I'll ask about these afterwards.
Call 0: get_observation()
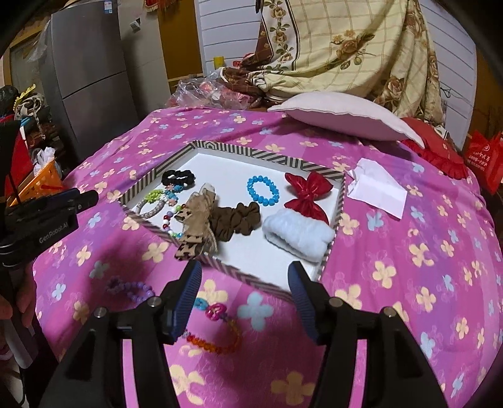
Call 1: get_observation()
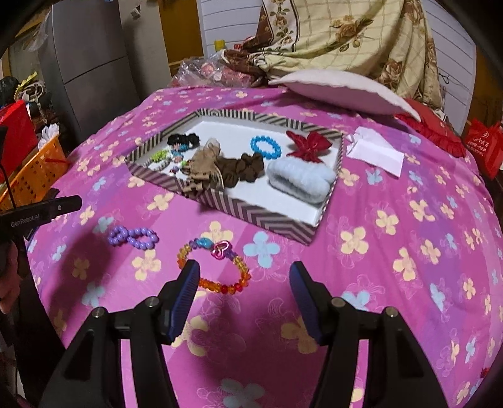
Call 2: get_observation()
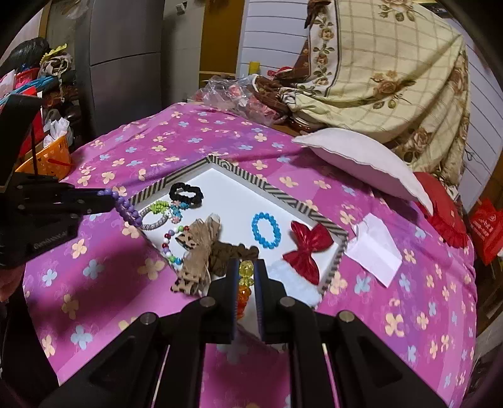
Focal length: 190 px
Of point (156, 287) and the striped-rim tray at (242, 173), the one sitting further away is the striped-rim tray at (242, 173).
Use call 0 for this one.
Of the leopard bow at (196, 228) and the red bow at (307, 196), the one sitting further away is the red bow.
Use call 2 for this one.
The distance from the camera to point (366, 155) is 15 in.
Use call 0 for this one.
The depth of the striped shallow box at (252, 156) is 14 in.
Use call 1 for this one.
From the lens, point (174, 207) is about 10 in away.
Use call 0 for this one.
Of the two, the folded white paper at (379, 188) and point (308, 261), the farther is the folded white paper at (379, 188).
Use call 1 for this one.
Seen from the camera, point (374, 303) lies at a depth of 6 in.
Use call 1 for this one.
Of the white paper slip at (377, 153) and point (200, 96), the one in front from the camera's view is the white paper slip at (377, 153).
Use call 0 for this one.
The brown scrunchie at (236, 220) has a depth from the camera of 10 in.
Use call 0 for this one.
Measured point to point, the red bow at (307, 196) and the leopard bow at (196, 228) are 7 in apart.
